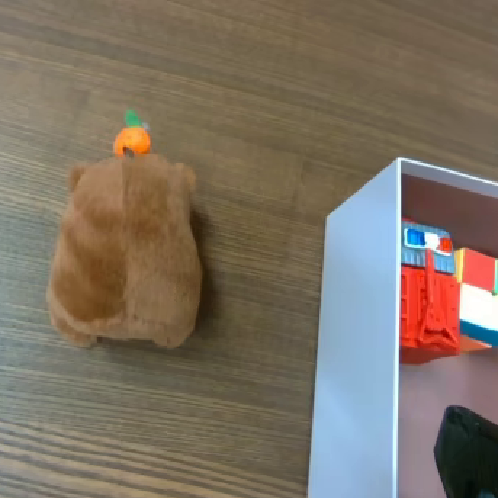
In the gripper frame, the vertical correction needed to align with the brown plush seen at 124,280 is 3.1 centimetres down.
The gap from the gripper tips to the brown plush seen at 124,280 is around 13.1 centimetres.
